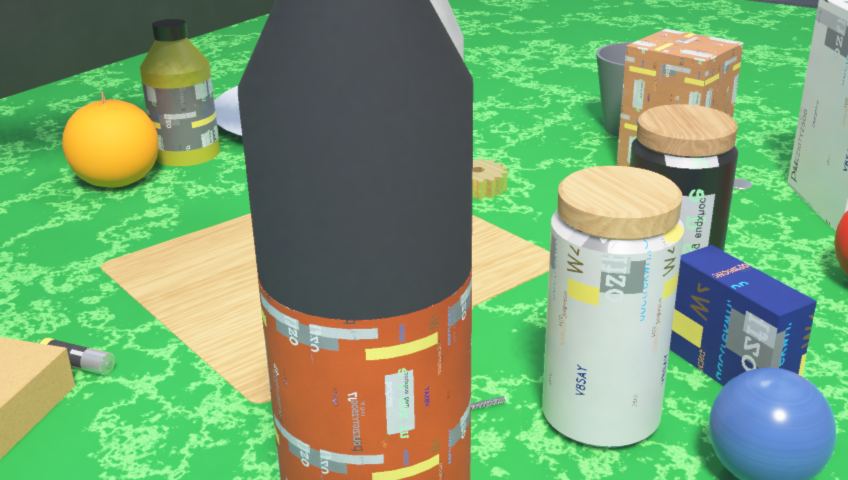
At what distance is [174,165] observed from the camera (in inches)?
35.11

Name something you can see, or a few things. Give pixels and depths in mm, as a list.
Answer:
- ball (772, 426): 458 mm
- battery (85, 357): 587 mm

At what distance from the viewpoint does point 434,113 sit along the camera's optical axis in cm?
32.7

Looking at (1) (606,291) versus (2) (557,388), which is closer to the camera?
(1) (606,291)

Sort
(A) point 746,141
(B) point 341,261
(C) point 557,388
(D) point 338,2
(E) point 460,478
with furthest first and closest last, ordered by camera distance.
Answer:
(A) point 746,141, (C) point 557,388, (E) point 460,478, (B) point 341,261, (D) point 338,2

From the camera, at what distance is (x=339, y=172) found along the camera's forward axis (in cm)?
32.5

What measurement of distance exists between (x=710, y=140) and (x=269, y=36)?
0.347 m

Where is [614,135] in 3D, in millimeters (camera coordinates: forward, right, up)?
(943, 189, 104)

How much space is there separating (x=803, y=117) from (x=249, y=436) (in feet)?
1.750

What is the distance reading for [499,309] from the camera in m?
0.654

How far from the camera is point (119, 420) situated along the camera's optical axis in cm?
55.1

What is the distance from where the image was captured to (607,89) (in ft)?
3.026

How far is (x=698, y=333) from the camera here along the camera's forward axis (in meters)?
0.577

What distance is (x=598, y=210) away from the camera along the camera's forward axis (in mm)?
459

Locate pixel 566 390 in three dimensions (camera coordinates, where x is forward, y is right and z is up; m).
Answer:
(0.510, 0.077, -0.081)

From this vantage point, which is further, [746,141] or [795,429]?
[746,141]

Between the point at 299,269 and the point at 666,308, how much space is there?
220mm

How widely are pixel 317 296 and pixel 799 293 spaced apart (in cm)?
31.3
